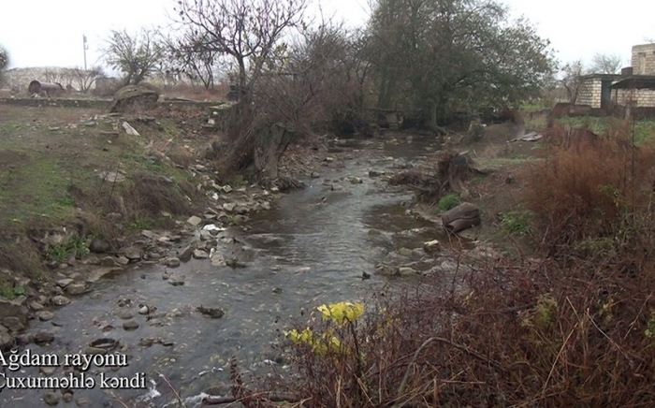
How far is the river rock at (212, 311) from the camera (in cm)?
641.4
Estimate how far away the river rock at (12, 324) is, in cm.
582.8
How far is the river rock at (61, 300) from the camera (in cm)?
661.3
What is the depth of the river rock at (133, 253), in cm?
838.3
